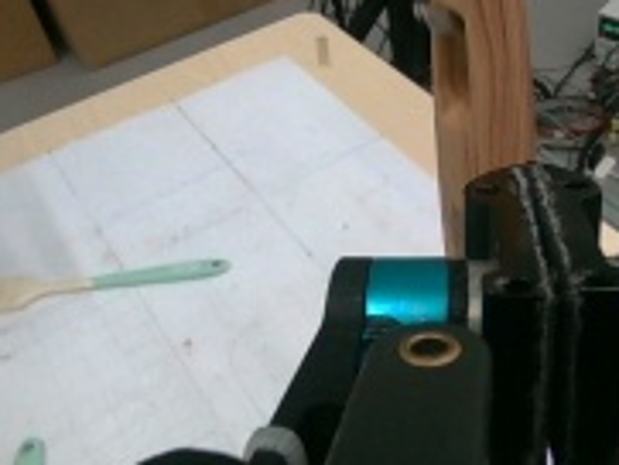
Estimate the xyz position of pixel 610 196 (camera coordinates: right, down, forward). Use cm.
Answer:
(62.1, -7.3, 145.6)

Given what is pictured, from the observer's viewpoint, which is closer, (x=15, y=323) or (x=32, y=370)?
(x=32, y=370)

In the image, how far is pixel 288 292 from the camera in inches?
23.32

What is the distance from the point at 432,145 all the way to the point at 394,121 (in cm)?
5.8

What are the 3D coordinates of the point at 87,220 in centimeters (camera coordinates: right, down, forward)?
(-18.9, -1.2, 69.6)

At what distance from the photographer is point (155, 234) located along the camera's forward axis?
0.666 m

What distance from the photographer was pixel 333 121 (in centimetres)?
73.7

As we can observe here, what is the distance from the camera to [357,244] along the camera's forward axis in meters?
0.615

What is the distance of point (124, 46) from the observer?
83.20 inches

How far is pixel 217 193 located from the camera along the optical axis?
2.264ft

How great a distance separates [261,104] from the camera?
0.775 meters

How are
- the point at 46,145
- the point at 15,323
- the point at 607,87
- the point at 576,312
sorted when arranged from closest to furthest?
the point at 576,312 < the point at 15,323 < the point at 46,145 < the point at 607,87

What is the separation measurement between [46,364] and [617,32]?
4.990 feet

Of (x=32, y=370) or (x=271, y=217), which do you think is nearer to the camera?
(x=32, y=370)

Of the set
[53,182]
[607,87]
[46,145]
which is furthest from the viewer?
[607,87]

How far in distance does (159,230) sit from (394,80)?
0.295m

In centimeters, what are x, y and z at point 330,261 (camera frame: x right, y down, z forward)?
(1.9, 2.3, 60.7)

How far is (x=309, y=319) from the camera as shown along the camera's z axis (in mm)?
570

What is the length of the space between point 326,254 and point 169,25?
1683 mm

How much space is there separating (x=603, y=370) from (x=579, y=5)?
7.117ft

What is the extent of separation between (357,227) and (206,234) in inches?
5.02

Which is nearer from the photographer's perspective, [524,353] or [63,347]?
[524,353]

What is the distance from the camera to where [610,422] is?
0.263ft
